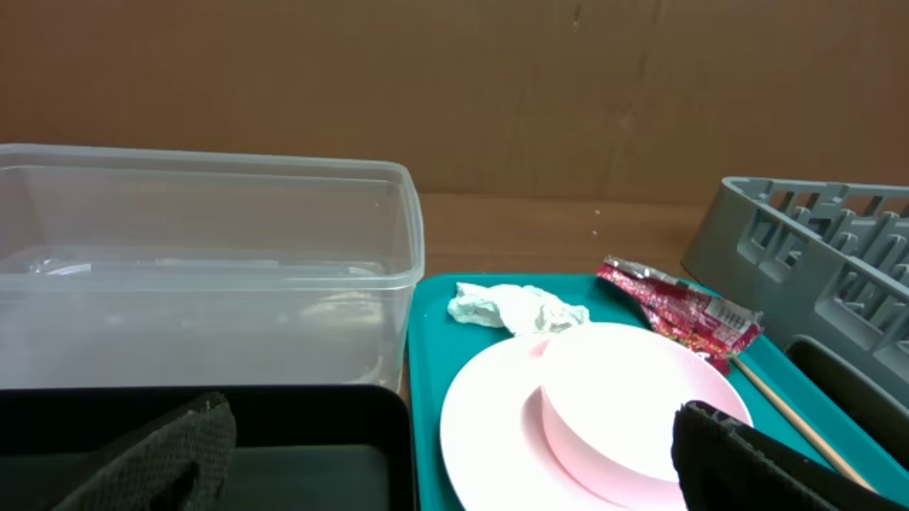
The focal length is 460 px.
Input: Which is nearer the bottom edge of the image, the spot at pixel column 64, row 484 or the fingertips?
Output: The spot at pixel column 64, row 484 is closer to the bottom edge than the fingertips.
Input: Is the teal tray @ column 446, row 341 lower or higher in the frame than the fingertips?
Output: The teal tray @ column 446, row 341 is higher in the frame.
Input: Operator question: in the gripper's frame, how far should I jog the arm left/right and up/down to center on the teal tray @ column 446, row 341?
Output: It's 0.7 centimetres left and 14.8 centimetres down in the gripper's frame.
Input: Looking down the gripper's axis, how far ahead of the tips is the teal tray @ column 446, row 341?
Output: 22.8 centimetres along the approach axis.
